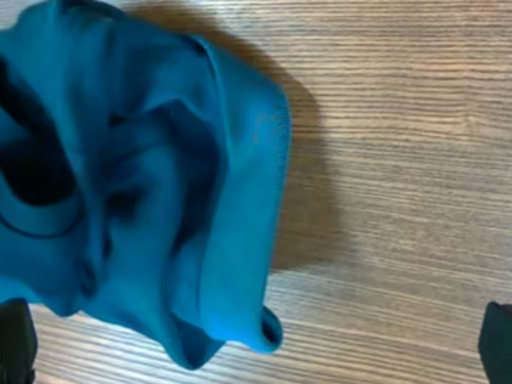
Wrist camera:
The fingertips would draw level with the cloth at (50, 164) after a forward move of 140 millimetres.
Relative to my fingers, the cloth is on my left.
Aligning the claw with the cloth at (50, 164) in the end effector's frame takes 111 millimetres to the left and 32 millimetres down.
